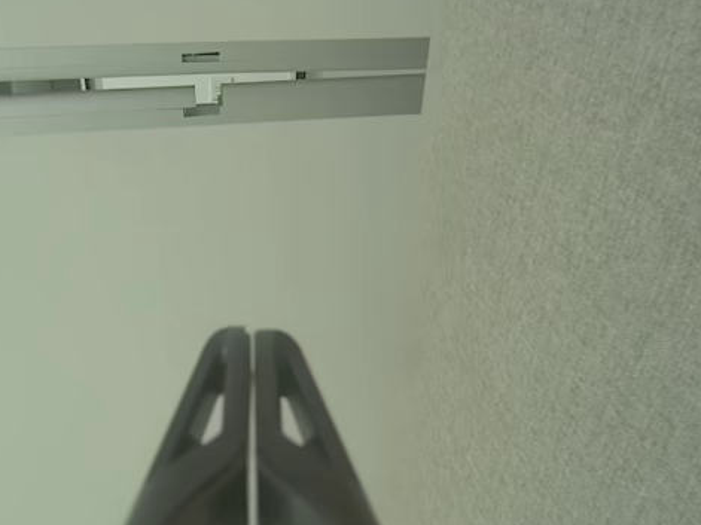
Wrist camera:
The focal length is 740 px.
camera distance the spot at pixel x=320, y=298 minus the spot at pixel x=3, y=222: 127 mm
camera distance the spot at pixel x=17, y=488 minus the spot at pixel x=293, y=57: 232 mm
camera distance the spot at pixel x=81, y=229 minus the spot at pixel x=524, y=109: 471 mm
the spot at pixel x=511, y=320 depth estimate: 300 mm
